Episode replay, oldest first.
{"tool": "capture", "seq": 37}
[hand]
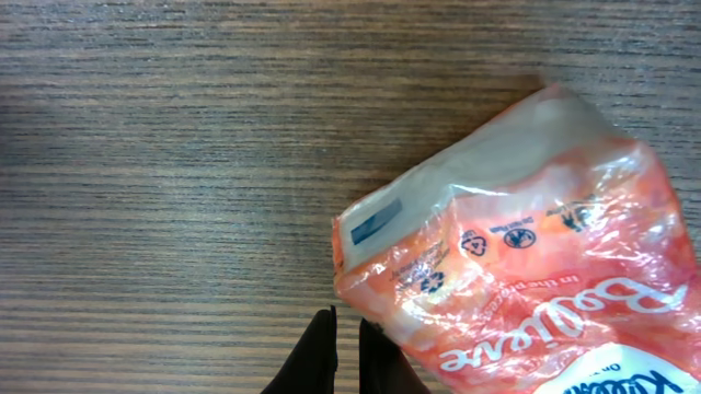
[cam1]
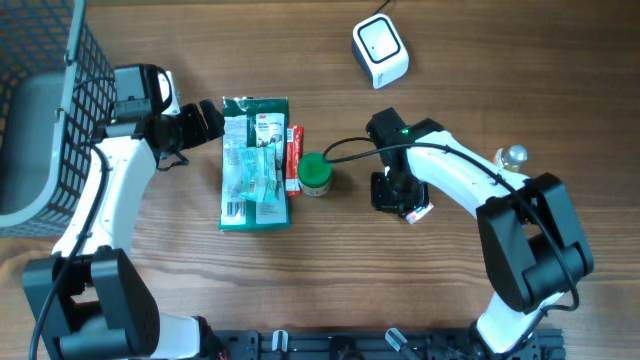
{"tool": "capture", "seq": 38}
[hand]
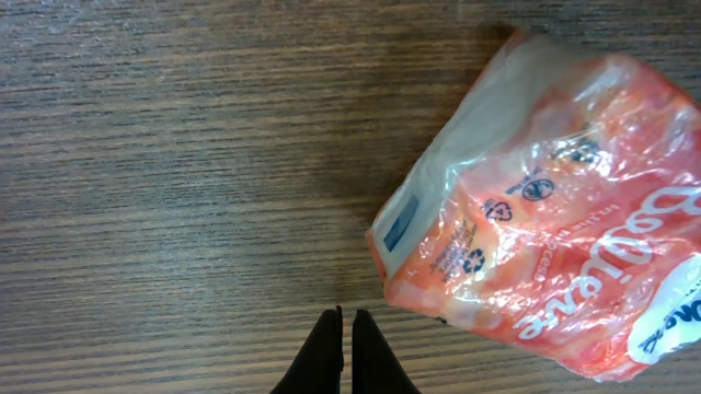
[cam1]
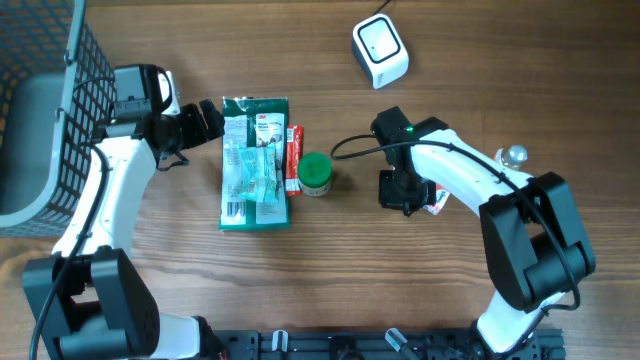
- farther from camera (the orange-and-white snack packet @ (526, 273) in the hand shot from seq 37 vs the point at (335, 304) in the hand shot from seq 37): The point at (335, 304) in the hand shot from seq 37
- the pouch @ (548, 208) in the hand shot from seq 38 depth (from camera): 57 millimeters
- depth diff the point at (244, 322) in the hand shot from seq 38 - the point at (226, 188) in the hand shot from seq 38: 24 millimeters
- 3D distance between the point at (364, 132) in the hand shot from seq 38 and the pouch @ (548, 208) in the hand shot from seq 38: 38 millimeters
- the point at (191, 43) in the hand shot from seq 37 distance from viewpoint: 66 millimeters
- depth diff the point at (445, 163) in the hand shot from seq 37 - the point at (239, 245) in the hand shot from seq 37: -27 millimeters
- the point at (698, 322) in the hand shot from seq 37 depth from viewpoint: 61 millimeters
